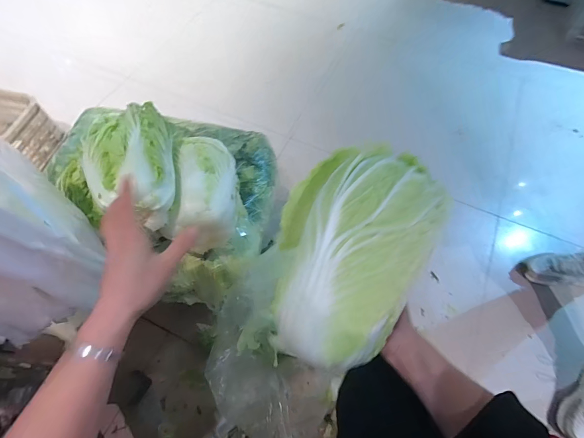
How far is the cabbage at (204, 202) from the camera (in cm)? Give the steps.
Edges: (210, 137), (201, 254)
True size ≈ 25.0 cm
Size in the image = √((210 − 201)² + (254 − 137)²) = 117 px
Focal length ≈ 310 px
Depth = focal length × true size ÷ size in the image = 310 × 25.0 ÷ 117 = 66.2 cm
